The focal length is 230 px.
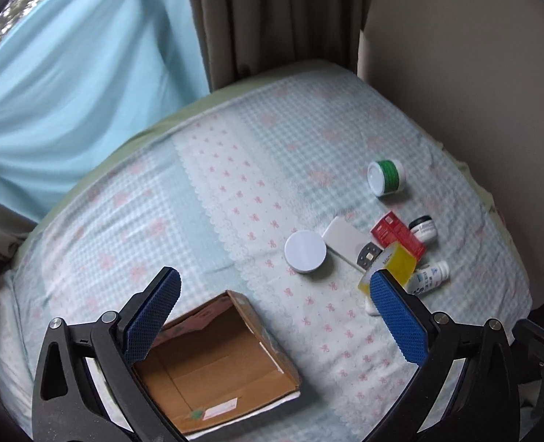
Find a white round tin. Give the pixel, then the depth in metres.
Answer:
(305,252), 0.368 metres

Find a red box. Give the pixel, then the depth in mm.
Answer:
(397, 234), 330 mm

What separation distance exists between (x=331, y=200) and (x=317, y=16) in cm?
67.4

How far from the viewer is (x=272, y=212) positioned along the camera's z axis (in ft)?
1.401

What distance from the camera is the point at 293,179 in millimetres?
448

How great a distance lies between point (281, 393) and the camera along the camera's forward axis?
0.228 metres

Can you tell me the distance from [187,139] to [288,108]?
0.271 meters

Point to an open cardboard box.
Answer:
[217, 362]

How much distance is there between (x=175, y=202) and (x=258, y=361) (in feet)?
1.173

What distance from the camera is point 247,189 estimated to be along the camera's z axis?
17.74 inches

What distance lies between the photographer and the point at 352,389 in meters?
0.287

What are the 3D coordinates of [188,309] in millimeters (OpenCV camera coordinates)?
(-154, 164, 372)

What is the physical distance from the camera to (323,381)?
302 millimetres

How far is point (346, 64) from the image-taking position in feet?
2.337

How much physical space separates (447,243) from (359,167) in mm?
255

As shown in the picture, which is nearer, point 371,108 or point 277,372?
point 277,372

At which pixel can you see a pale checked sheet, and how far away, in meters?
(239, 187), 0.453 meters

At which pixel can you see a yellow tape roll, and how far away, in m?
(398,264), 0.256 m

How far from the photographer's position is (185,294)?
0.382 metres

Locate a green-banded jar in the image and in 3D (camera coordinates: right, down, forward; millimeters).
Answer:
(385, 176), at (209, -79, 370)

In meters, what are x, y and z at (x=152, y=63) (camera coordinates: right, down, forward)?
(-0.431, -0.553, 0.568)

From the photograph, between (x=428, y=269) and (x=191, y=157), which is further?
(x=191, y=157)

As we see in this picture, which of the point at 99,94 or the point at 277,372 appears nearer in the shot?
the point at 277,372
